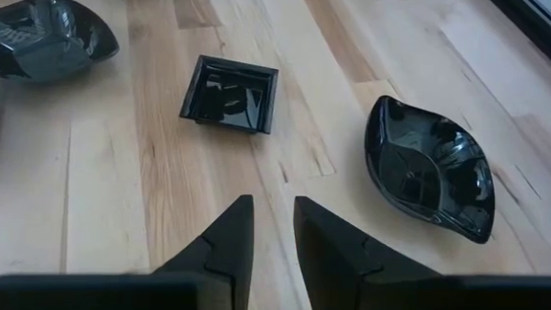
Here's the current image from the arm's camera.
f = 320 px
What lateral correction lines the TCP up with the square plate at <230, 94>? I need it in cm. No need to be exact. -> Lining my fingers up with the square plate at <230, 94> takes a sideways move of 2 cm left.
How far do the arm's fingertips sit from the wavy-rimmed plate at <431, 167>? I need it in cm. No need to be exact. -> Measured at the fingertips, my distance to the wavy-rimmed plate at <431, 167> is 16 cm.
up or down in the cam view to aim at the square plate at <230, 94> -> In my own camera frame, to point at the square plate at <230, 94> I have to go up.
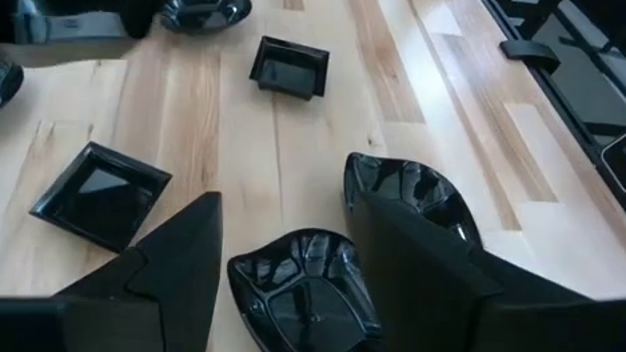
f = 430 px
What lateral correction lines the TCP up with the wavy-rimmed plate at <304, 296>? I need it in cm. No need to be exact. -> Lining my fingers up with the wavy-rimmed plate at <304, 296> takes a sideways move of 2 cm right.
up or down in the cam view to aim at the wavy-rimmed plate at <304, 296> -> In my own camera frame, to point at the wavy-rimmed plate at <304, 296> I have to go down.
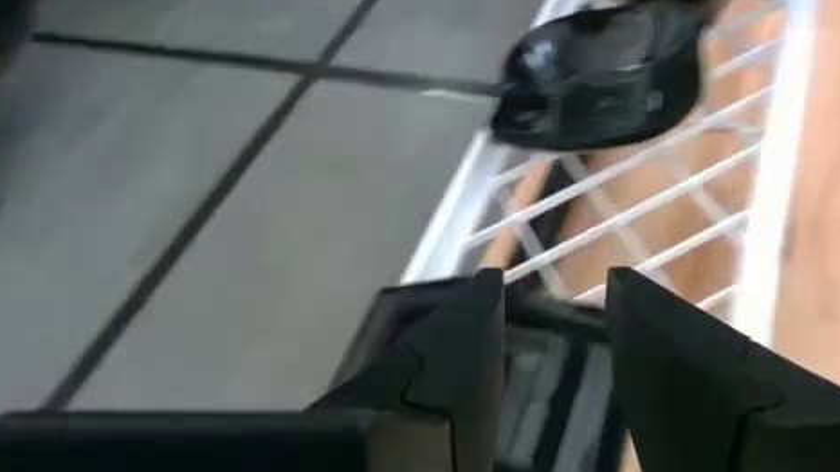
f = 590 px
What lateral correction lines the TCP up with the rounded plate at <601, 74>? I need it in cm. No need to be exact. -> Lining my fingers up with the rounded plate at <601, 74> takes a sideways move of 3 cm right.
up or down in the cam view to aim at the square plate at <547, 409> -> In my own camera frame, to point at the square plate at <547, 409> I have to go down.
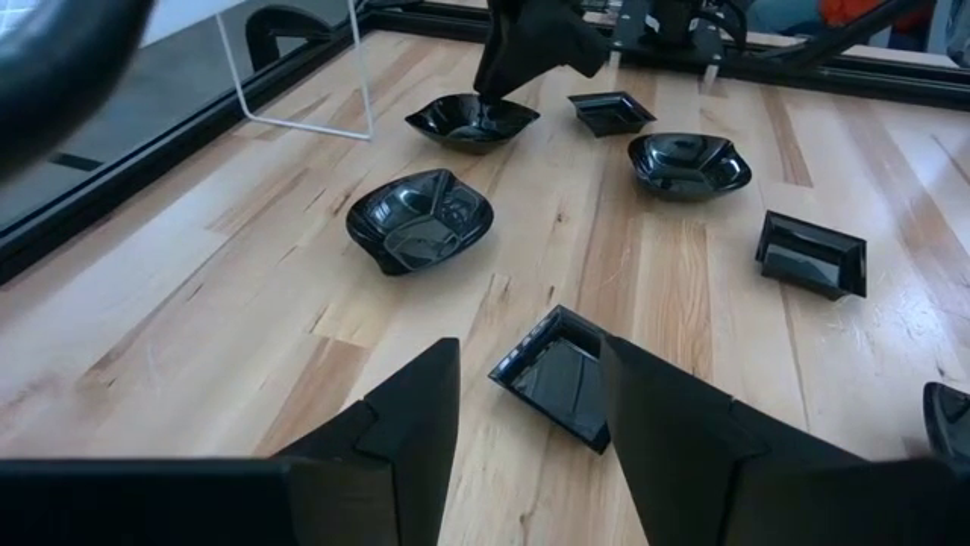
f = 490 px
up or down in the cam view to aim at the black square dish at <556, 372> -> In my own camera frame, to point at the black square dish at <556, 372> I have to go down.
